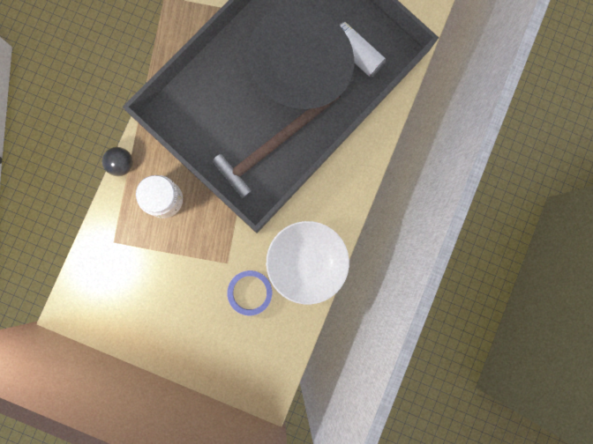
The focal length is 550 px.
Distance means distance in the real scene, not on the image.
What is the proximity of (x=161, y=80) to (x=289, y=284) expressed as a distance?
0.54 m

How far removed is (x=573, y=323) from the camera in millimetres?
1544

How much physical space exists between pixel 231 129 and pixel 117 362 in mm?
579

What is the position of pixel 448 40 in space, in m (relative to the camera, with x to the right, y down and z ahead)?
(0.500, -0.597, 1.800)

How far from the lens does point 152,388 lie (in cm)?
110.9

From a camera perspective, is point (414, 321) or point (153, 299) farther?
point (153, 299)

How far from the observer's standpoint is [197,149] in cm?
125.8

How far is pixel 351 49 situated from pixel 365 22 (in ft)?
0.37

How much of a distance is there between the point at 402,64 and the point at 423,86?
2.295 feet

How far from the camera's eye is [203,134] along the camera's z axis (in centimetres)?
126.2

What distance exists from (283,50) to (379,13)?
0.27m

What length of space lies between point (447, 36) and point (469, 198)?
114.0 centimetres

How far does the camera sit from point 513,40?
99.9 centimetres

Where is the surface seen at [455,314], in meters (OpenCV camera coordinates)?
(0.579, 0.336, 1.992)

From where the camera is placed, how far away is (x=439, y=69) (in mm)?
1735

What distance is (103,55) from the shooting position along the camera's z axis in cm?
201.7

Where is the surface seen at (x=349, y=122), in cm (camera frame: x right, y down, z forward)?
(12.3, -23.2, 127.8)

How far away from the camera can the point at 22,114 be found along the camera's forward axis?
1987 mm

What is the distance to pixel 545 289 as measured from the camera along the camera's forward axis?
5.813 feet

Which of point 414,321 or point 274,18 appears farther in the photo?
point 274,18
